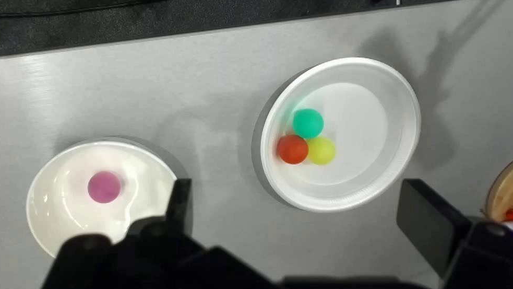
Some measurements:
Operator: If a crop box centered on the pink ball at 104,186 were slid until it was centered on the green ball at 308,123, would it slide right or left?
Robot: right
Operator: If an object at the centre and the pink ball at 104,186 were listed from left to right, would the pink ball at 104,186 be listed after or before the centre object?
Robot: before
